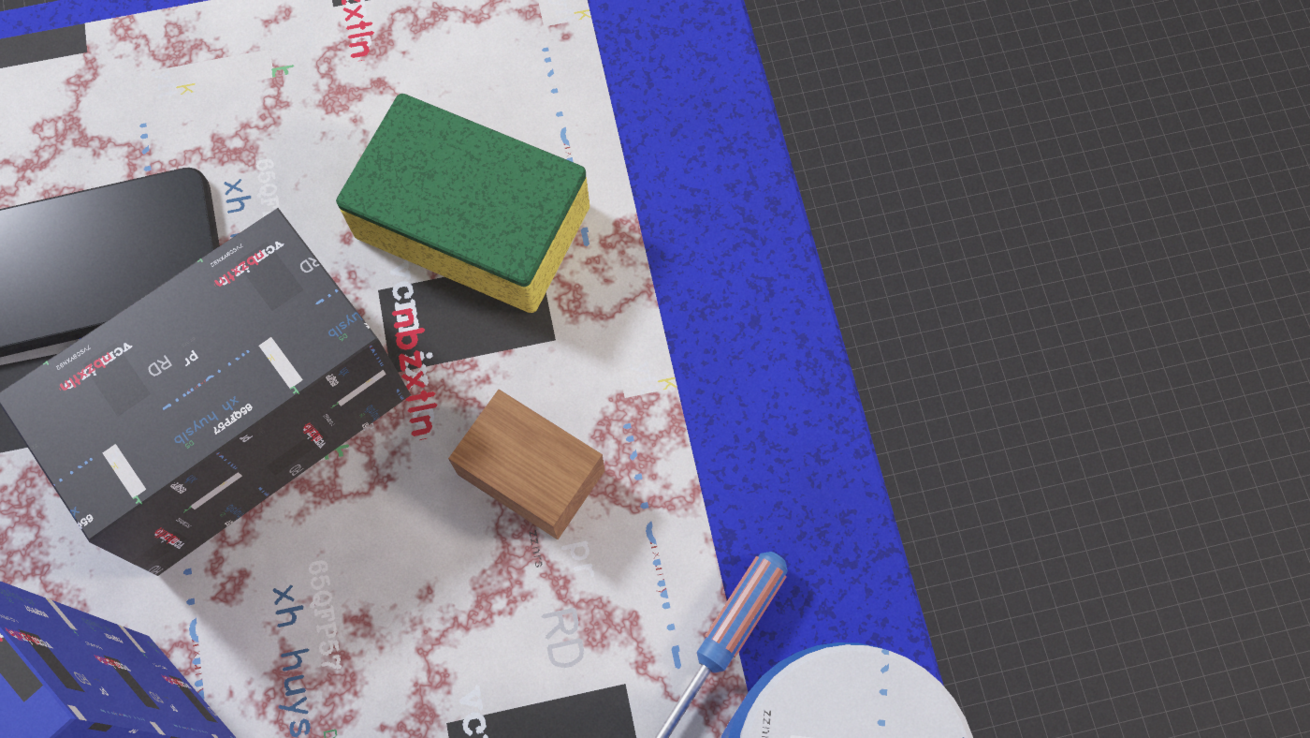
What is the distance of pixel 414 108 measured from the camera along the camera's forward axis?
584 millimetres

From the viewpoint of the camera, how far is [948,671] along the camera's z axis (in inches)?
55.26

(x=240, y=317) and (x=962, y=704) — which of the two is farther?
(x=962, y=704)

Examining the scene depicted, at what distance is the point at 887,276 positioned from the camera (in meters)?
1.552

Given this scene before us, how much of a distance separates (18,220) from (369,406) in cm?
19.2

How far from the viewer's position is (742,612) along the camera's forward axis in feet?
1.751

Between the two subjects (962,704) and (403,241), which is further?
(962,704)

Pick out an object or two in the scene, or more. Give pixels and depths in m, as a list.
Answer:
- sponge [465, 201]: 0.569 m
- box [204, 397]: 0.504 m

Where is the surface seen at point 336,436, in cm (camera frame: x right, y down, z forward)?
(-13.5, 2.9, 56.1)

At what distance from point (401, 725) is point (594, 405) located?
155mm

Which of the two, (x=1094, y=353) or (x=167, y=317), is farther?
(x=1094, y=353)

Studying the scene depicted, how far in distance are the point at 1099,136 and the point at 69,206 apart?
1311 mm

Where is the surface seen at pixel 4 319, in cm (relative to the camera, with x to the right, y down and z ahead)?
(-28.7, -2.2, 58.3)

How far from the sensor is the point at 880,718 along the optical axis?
39.0 cm

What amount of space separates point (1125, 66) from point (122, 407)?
1440mm

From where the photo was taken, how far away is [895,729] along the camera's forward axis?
1.276 ft

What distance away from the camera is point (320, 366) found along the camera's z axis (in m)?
0.508

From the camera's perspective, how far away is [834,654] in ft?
1.300
